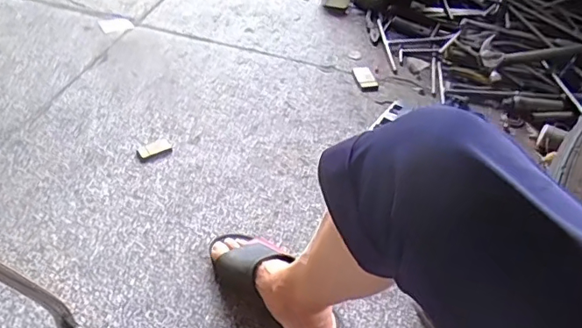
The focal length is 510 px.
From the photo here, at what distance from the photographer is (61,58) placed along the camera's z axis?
1.150 meters

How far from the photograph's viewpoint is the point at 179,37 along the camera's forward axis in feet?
4.054

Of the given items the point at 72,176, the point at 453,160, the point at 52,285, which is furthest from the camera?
the point at 72,176

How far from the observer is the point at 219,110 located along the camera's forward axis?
1054mm

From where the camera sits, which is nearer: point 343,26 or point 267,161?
point 267,161

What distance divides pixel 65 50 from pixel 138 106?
28.4cm

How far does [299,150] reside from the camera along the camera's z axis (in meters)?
0.990

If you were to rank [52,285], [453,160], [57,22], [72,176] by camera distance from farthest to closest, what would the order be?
[57,22] → [72,176] → [52,285] → [453,160]

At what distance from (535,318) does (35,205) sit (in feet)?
2.499

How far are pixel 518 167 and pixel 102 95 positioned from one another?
3.005ft

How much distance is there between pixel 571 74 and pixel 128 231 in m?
1.032

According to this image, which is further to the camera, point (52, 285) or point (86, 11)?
point (86, 11)

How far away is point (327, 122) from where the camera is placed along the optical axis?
1.055 metres

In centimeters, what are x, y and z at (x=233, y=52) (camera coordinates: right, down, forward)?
(-13.6, -26.4, 121.1)

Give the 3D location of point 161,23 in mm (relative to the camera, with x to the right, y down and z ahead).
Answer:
(-324, -352, 1282)

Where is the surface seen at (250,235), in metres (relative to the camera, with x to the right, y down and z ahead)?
(-0.065, 0.113, 0.811)

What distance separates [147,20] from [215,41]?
0.644ft

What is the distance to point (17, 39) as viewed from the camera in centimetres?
118.7

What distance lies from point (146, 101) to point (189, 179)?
246 millimetres

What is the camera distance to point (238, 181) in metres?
0.909

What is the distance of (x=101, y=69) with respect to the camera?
1.129 m

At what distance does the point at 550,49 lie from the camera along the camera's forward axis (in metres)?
1.220

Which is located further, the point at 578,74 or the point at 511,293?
the point at 578,74
